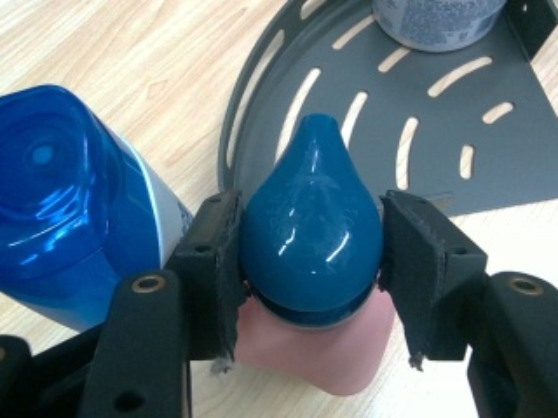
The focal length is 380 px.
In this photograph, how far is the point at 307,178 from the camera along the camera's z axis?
0.098 metres

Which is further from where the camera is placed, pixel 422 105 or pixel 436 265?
pixel 422 105

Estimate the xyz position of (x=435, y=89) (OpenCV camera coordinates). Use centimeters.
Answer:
(11.1, -8.5, 26.8)

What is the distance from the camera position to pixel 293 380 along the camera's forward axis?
0.688 feet

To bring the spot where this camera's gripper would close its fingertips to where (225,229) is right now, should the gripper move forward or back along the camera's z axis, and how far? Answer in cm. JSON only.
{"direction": "back", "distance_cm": 2.5}

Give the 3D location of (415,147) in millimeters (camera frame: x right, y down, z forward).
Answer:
(92, -41, 253)

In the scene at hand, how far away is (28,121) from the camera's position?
0.268ft

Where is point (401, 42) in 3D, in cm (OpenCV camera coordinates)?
(9.1, -12.4, 28.0)

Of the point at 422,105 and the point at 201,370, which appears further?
the point at 422,105

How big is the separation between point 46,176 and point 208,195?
17.8 cm

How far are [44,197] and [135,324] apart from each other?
3.6cm

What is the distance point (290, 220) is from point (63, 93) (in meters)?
0.059

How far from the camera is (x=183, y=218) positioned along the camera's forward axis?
0.354 feet

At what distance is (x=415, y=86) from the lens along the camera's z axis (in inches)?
10.64

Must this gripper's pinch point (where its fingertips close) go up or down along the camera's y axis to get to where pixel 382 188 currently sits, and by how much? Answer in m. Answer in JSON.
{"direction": "up", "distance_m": 0.021}

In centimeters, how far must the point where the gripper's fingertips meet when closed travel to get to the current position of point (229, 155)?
15.9

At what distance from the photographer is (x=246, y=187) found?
254 mm

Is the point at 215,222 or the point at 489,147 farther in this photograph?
the point at 489,147

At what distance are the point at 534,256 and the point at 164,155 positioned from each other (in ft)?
0.808

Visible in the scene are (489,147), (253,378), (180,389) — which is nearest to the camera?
(180,389)

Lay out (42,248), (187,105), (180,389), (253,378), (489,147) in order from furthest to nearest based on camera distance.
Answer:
(187,105) → (489,147) → (253,378) → (42,248) → (180,389)

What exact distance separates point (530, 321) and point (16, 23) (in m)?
0.430

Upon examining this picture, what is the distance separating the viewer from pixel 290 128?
0.878 ft

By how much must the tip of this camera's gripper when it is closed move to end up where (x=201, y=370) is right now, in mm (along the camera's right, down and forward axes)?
(-54, 85, 102)

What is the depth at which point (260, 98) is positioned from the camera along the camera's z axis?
0.276 metres

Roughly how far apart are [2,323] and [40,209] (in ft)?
0.714

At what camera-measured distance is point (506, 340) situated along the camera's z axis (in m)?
0.061
